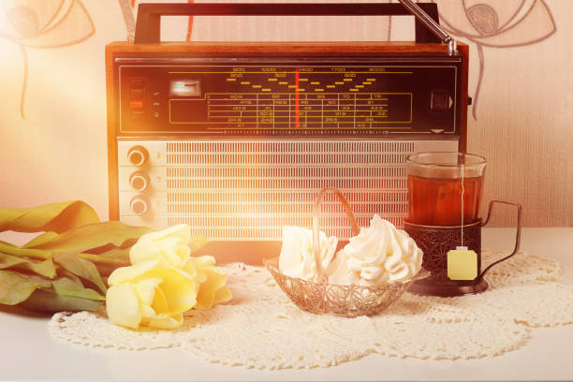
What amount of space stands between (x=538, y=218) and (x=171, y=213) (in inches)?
29.6

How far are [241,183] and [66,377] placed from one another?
450mm

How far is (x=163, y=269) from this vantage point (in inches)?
31.6

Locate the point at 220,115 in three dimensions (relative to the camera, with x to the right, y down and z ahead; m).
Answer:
(-0.10, -0.11, 1.02)

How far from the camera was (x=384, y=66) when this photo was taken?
1009 millimetres

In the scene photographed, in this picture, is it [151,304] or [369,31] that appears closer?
[151,304]

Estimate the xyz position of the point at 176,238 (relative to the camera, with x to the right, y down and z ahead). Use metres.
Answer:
(-0.13, 0.06, 0.82)

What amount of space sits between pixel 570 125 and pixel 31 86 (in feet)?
3.41

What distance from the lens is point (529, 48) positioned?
1.34 meters

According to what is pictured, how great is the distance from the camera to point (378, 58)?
1008 mm

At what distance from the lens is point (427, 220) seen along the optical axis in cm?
93

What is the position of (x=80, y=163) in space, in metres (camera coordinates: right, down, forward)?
(-0.40, -0.05, 1.36)

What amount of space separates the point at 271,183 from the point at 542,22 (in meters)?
0.66

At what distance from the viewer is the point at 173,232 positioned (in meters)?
0.84

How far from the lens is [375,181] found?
1036 mm

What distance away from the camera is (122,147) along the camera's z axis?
1.02 m

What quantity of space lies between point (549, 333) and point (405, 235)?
0.63 feet

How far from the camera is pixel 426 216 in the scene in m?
0.93

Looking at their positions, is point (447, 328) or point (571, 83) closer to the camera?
point (447, 328)

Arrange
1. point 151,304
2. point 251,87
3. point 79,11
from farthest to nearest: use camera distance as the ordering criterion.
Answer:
point 79,11, point 251,87, point 151,304

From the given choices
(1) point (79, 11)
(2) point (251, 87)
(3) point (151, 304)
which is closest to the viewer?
(3) point (151, 304)

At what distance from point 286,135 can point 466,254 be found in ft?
1.01

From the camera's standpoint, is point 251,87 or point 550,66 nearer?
point 251,87
